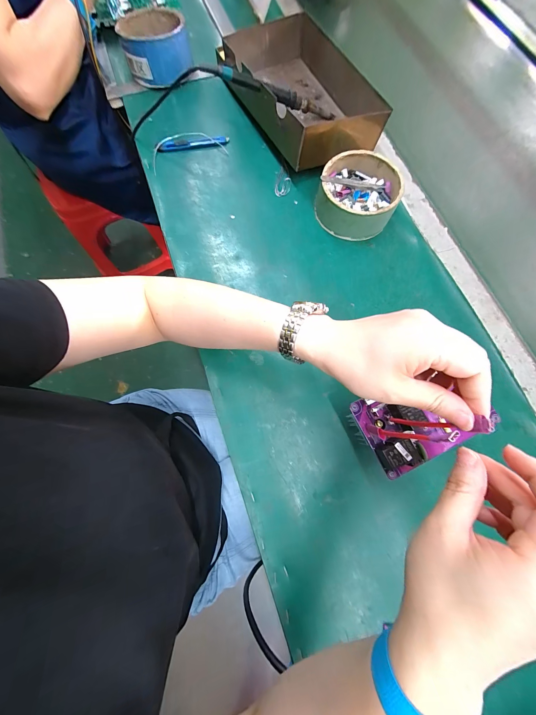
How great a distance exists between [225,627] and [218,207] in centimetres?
118.3

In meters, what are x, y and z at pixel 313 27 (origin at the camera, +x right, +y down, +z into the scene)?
(0.080, -0.577, 0.435)

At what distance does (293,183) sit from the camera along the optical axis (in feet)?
1.40

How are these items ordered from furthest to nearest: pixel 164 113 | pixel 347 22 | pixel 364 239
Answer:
pixel 347 22 > pixel 164 113 > pixel 364 239

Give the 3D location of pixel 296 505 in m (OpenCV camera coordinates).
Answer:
(0.034, 0.176, 0.295)

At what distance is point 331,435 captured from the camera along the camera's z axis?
0.32 meters

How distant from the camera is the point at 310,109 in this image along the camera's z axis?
1.440 feet

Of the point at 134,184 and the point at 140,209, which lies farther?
the point at 140,209

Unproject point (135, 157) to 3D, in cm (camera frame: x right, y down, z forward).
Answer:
(-37.9, -57.3, 71.2)

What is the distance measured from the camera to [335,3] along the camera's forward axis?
1.906ft

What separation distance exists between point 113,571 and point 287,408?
221 mm

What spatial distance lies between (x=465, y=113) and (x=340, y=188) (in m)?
0.33

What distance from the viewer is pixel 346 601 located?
27.8 centimetres

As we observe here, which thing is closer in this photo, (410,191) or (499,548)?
(499,548)

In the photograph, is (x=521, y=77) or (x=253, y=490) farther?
(x=521, y=77)

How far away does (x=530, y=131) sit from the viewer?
460mm

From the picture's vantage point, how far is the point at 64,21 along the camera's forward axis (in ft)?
1.42

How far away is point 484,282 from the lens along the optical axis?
14.90 inches

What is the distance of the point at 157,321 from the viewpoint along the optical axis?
271mm

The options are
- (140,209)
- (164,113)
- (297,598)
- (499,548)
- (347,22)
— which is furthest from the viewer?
(140,209)

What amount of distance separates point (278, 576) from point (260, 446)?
0.14 m

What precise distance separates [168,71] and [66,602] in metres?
0.81

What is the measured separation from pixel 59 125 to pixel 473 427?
1036mm
